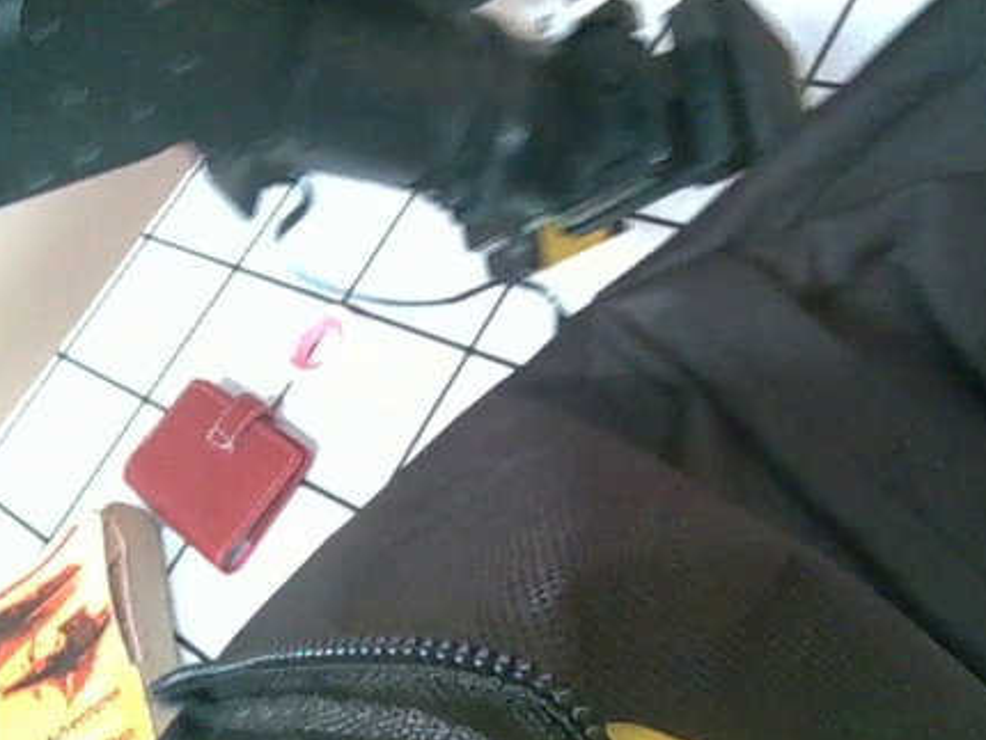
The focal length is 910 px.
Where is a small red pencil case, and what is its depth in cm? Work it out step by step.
Location: (230, 470)
Endpoints: (172, 527), (271, 403)
Size in the image = √((271 − 172)² + (527 − 403)²) = 159 px
Actual size ≈ 8.3 cm
Distance from the camera = focal length × actual size / size in the image = 910 × 8.3 / 159 = 47.5 cm
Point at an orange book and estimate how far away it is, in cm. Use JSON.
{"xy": [60, 722], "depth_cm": 43.7}
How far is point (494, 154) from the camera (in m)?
0.27
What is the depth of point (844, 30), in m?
0.47
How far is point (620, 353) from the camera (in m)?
0.32
